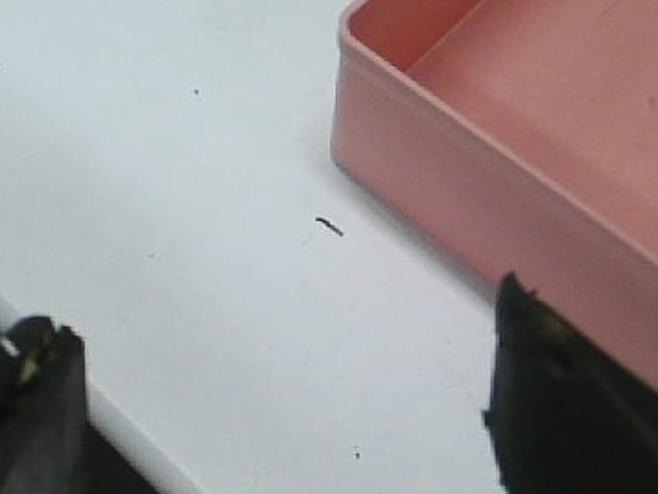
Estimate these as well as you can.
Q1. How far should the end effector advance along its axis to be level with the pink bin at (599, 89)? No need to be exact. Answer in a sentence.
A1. Moving straight along its axis, the tool tip reaches the level of the pink bin at (599, 89) after 38 centimeters.

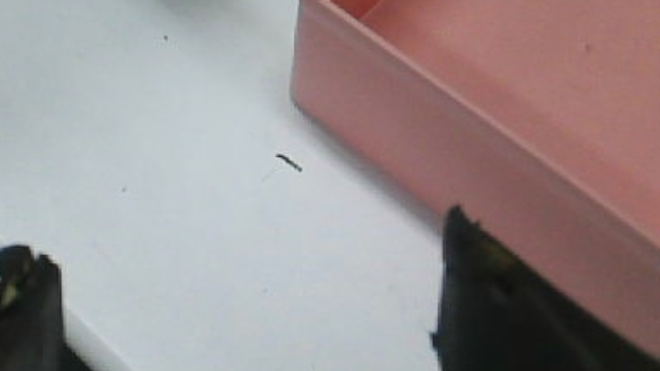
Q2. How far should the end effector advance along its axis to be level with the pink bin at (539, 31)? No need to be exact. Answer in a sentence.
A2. Moving straight along its axis, the tool tip reaches the level of the pink bin at (539, 31) after 38 centimeters.

